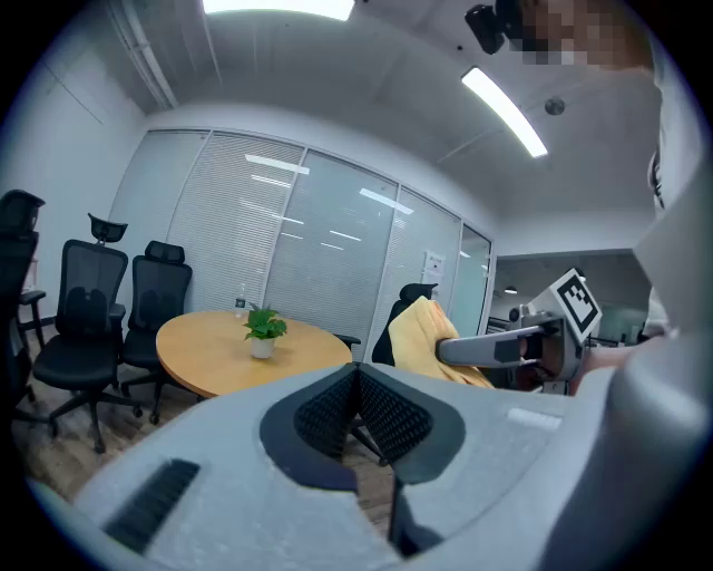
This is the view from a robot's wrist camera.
Who's closer to the camera, the spot at (261, 261) or the spot at (359, 220)? The spot at (261, 261)
how far away is the spot at (261, 261) from the spot at (223, 261) 0.35 meters
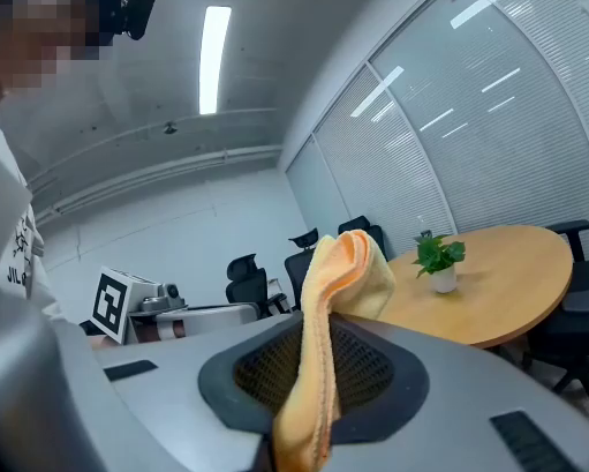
Who's closer to the camera, the spot at (359, 162) or the spot at (242, 82)? The spot at (359, 162)
how far away is the spot at (280, 102) from the spot at (472, 178) 2.83 meters
